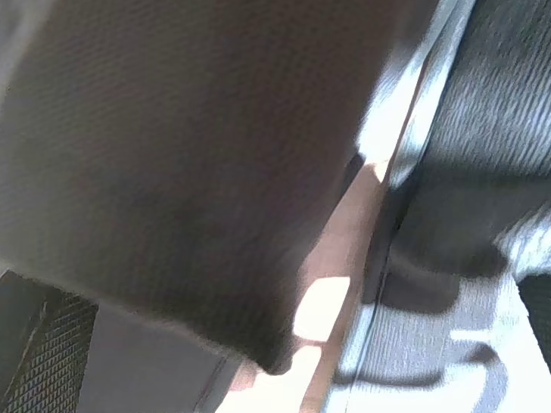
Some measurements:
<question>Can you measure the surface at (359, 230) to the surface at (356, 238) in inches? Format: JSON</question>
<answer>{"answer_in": 0.1}</answer>
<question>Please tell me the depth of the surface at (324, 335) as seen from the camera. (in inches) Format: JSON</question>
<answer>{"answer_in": 5.8}</answer>
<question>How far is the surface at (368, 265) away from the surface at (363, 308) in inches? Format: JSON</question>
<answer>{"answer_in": 0.5}</answer>
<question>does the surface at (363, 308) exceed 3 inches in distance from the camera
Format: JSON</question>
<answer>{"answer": true}</answer>
